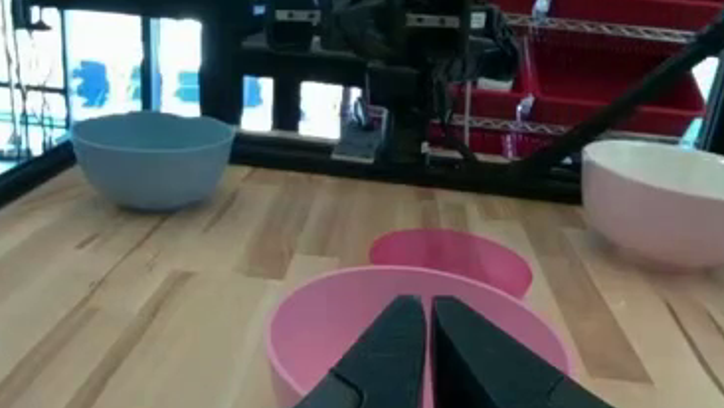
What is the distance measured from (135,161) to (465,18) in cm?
31.7

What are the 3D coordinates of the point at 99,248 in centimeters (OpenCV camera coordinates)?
(-21.3, 3.6, 51.9)

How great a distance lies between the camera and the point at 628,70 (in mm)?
2214

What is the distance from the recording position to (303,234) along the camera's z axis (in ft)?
1.936

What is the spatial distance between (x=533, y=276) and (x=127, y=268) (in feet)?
1.105

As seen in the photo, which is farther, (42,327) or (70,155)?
(70,155)

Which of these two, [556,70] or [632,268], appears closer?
[632,268]

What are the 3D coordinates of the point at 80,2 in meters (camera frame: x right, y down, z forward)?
(-0.473, -0.337, 1.075)

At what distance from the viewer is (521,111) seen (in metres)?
2.153

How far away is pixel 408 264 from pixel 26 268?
29.4cm

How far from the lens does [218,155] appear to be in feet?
1.972

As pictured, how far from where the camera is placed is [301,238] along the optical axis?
0.580 metres

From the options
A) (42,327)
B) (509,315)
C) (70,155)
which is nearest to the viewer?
(509,315)

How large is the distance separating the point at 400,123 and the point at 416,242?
21.7 cm

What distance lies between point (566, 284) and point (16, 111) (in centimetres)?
320.3

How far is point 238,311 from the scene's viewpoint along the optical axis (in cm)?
44.7

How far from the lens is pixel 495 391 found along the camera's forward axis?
71 millimetres

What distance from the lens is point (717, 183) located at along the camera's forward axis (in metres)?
0.645

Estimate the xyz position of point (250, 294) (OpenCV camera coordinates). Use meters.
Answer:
(-0.083, 0.067, 0.473)

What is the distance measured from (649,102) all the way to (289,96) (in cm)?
62.7

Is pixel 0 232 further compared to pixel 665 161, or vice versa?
pixel 665 161

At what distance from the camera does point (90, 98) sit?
3309 millimetres

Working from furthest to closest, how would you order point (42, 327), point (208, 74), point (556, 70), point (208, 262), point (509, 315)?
1. point (556, 70)
2. point (208, 74)
3. point (208, 262)
4. point (42, 327)
5. point (509, 315)
